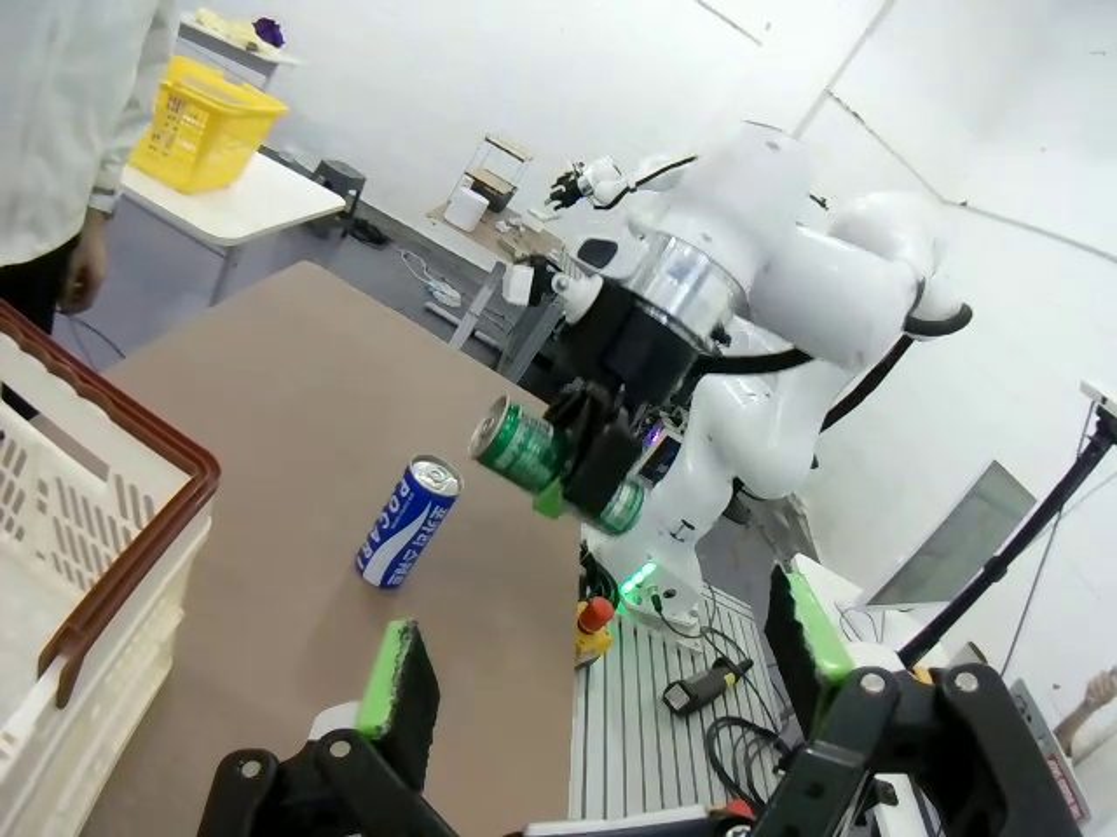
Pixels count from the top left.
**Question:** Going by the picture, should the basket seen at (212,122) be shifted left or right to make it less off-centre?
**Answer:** right

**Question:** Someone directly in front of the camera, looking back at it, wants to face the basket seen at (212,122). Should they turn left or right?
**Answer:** right

